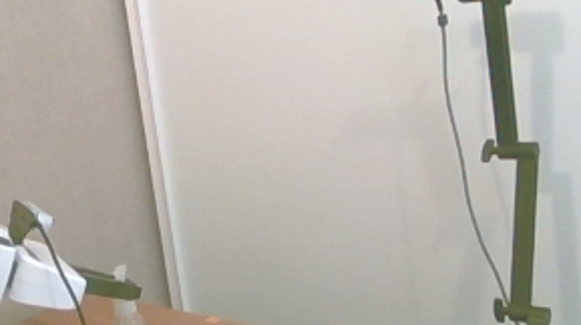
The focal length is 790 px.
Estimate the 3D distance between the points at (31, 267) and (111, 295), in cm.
14.8
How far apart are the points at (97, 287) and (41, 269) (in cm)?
12.1
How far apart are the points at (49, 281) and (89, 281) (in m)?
0.10
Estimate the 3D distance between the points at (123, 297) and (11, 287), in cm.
16.9
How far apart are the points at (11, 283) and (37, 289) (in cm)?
2.9
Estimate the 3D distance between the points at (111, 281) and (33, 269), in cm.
13.9
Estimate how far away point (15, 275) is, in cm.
83.8
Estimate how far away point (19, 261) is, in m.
0.84
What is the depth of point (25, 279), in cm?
83.5
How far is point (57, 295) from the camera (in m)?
0.84
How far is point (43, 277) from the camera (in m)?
0.84
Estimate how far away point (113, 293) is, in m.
0.96
